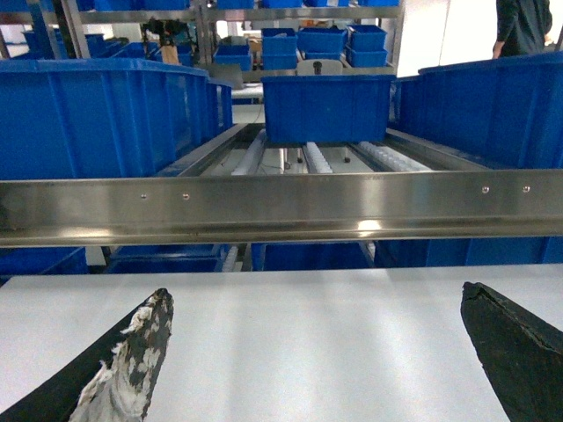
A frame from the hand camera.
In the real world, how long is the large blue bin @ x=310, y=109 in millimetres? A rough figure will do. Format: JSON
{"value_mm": 320}
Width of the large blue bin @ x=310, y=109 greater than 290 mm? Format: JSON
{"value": false}
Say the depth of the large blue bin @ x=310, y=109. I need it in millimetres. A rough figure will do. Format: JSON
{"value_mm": 923}
